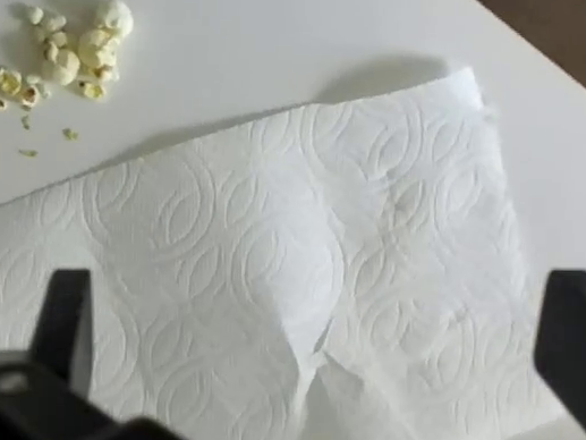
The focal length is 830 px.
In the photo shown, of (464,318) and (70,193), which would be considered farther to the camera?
(464,318)

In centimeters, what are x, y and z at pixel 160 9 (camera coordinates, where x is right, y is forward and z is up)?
(-6.0, 37.3, 9.6)

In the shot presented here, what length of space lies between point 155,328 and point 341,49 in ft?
0.512

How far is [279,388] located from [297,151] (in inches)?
4.32

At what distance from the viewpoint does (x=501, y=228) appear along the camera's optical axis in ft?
1.385

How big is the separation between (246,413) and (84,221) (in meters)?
0.116

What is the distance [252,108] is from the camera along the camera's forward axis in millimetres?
387

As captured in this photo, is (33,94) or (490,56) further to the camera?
(490,56)

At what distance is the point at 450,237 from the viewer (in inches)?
16.33

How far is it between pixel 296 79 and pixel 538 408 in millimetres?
200

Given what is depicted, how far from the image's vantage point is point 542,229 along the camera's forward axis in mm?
429

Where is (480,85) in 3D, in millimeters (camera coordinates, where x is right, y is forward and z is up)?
(87, 417, 64)

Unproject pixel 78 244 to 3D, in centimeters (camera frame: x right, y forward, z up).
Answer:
(-9.6, 36.5, -1.1)

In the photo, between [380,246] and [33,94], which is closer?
[33,94]

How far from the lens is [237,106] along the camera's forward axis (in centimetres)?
38.5

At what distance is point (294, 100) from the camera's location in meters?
0.392

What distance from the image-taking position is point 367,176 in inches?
15.89

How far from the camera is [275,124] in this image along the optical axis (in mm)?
388

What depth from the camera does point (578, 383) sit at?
15.8 centimetres

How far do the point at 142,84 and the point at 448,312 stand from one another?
0.182 m

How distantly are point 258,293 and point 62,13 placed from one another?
0.509ft
